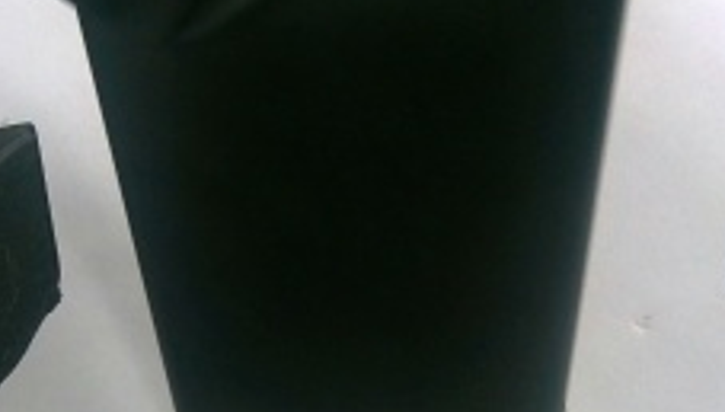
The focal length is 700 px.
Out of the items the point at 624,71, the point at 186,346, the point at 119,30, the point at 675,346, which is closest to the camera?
the point at 119,30

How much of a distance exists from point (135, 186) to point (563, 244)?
69 mm

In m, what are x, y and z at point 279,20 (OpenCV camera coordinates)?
(-0.011, -0.025, 0.092)

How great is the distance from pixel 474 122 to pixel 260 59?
0.031m

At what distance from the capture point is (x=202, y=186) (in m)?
0.109

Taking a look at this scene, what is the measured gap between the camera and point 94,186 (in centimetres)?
28.1

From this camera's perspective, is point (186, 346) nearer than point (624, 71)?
Yes

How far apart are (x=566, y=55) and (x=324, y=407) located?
7.9cm

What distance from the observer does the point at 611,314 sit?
0.698 ft

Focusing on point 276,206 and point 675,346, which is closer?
point 276,206

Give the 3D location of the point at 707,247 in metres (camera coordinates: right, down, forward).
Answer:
(0.107, 0.013, 0.219)

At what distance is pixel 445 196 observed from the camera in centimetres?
10.6

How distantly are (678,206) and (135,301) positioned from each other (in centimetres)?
18.7

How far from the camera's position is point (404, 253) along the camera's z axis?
0.369 feet

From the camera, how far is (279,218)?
111 millimetres

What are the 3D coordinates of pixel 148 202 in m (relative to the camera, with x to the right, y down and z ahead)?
(-0.035, -0.001, 0.113)

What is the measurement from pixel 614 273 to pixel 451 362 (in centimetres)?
11.4

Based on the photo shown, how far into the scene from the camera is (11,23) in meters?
0.355

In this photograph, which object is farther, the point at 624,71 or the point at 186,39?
the point at 624,71

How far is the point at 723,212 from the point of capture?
22.4 centimetres

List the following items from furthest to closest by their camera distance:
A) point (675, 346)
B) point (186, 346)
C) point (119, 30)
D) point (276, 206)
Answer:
point (675, 346) > point (186, 346) > point (276, 206) > point (119, 30)

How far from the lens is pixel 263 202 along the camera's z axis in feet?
0.359

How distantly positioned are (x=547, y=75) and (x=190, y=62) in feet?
0.163
